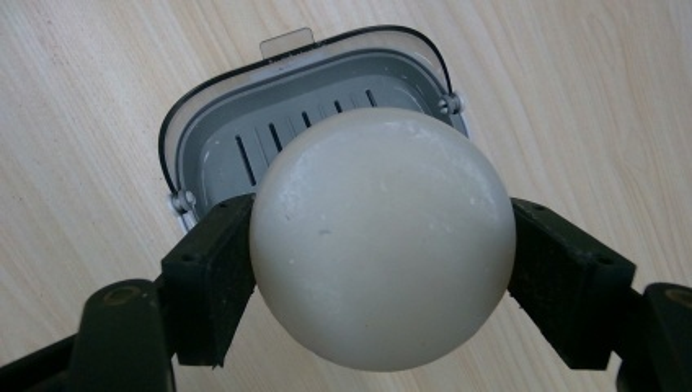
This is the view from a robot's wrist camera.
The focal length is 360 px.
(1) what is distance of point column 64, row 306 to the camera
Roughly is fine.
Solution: about 0.18 metres
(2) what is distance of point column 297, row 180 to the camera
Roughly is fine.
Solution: about 0.08 metres
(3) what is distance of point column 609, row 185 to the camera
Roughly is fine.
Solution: about 0.22 metres
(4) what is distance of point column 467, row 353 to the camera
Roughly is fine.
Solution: about 0.22 metres
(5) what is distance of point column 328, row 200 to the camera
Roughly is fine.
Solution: about 0.08 metres
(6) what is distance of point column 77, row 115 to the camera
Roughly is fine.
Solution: about 0.18 metres
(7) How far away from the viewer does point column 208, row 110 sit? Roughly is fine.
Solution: about 0.15 metres
